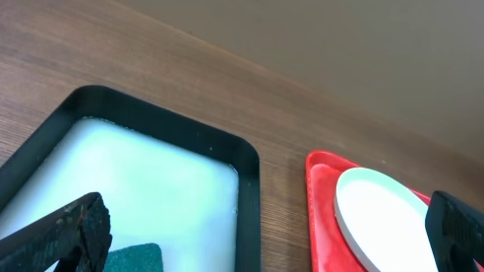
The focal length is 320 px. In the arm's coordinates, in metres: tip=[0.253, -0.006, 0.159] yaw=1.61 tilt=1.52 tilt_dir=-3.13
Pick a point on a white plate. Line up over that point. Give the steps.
White plate: at (376, 213)
Spot straight below the gripper: below the image
Gap right in the image ≈ 0.237 m
Gap up in the image ≈ 0.212 m
Image right, in the arm's axes = (cos(yaw), sin(yaw)) = (cos(1.61), sin(1.61)) = (-0.039, 0.999)
Image up, in the arm's axes = (-sin(yaw), cos(yaw)) = (-0.999, -0.039)
Move = gap right × image right + gap up × image up = 0.237 × (-0.039, 0.999) + 0.212 × (-0.999, -0.039) = (-0.221, 0.228) m
New position = tip + move = (0.253, -0.006) + (-0.221, 0.228) = (0.032, 0.222) m
Length of the move = √((-0.221)² + 0.228²) = 0.318 m
Lined up before the move (within 0.02 m)? 0.318 ≥ 0.02, so no
